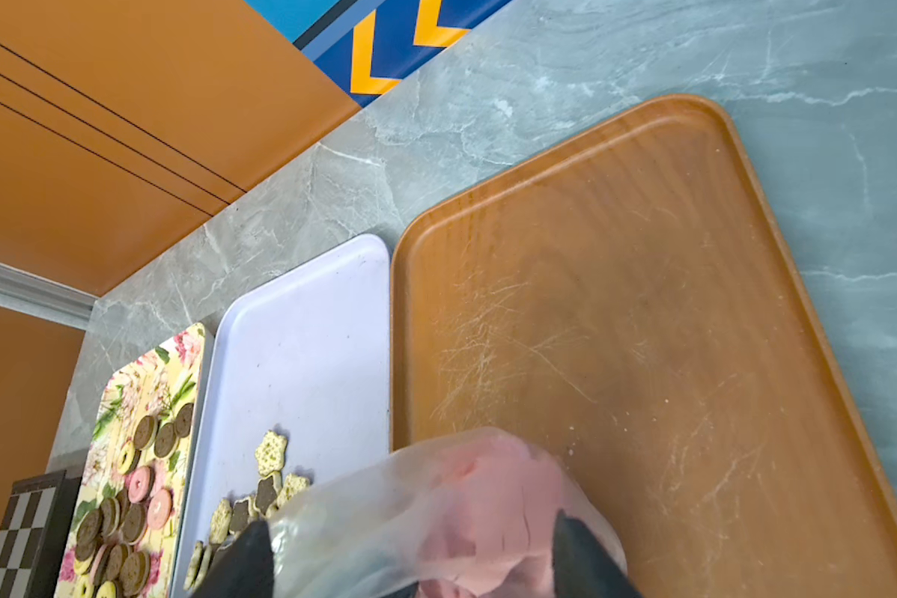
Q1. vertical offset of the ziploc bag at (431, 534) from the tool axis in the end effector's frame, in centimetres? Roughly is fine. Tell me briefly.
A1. The gripper should go 4 cm down.

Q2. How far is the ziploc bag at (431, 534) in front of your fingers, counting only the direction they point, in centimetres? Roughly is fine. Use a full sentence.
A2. The remaining forward travel before the fingers are even with the ziploc bag is 3 cm.

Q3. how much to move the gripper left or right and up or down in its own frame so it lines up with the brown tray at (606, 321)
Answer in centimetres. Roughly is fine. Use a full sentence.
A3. The gripper should go 10 cm to the right and 6 cm down.

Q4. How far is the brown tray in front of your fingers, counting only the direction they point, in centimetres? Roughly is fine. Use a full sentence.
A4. The brown tray lies ahead of the gripper tips, along the gripper axis, by 16 cm.

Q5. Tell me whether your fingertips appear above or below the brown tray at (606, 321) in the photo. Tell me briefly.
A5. In the photo, the fingertips are below the brown tray at (606, 321).

